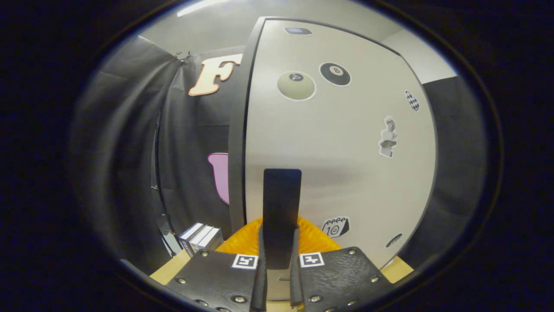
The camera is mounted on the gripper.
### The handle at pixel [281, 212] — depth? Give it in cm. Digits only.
10.6

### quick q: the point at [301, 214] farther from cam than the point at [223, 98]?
no

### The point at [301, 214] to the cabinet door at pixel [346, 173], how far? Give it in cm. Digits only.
6.6

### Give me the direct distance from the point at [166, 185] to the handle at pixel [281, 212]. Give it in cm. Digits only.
66.8

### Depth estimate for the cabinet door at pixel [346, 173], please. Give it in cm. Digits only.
13.4

